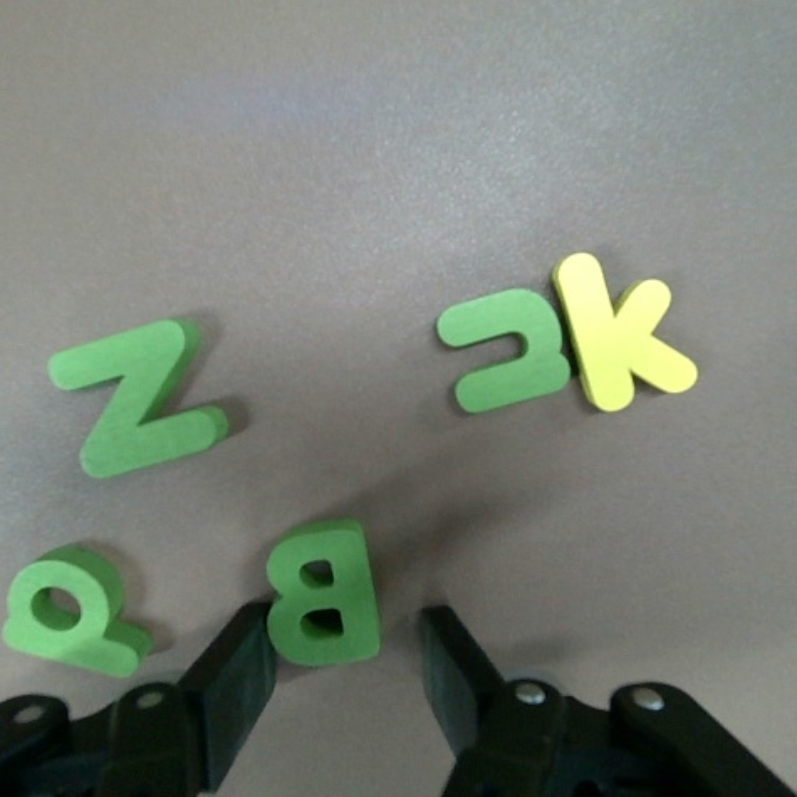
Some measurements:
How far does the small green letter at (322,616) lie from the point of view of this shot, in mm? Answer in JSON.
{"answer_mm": 150}

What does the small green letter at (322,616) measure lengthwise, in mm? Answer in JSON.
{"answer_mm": 32}

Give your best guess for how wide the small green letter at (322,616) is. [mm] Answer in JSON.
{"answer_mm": 22}

